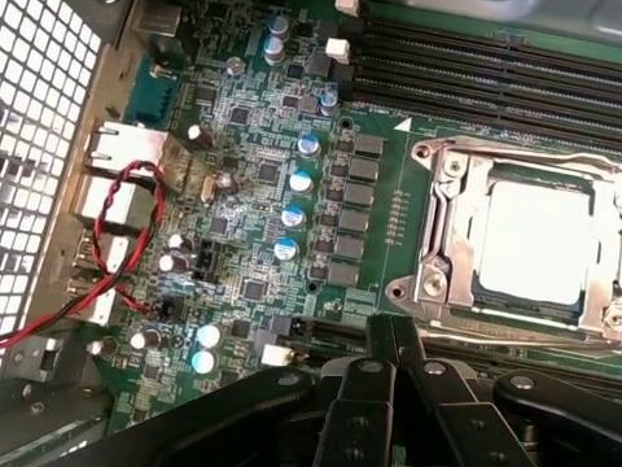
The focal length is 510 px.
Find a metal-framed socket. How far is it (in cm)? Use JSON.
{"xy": [437, 249], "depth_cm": 19.3}
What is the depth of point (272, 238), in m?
0.197
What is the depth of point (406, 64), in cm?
21.0
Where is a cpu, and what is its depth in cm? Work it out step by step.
Position in the image: (534, 244)
Endpoints: (482, 234), (595, 253)
Span in pixels = √((595 − 482)² + (253 − 234)²) = 115 px
Real span ≈ 4.4 cm
Depth = focal length × real span ÷ span in pixels = 510 × 4.4 ÷ 115 = 19.5 cm
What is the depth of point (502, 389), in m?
0.103
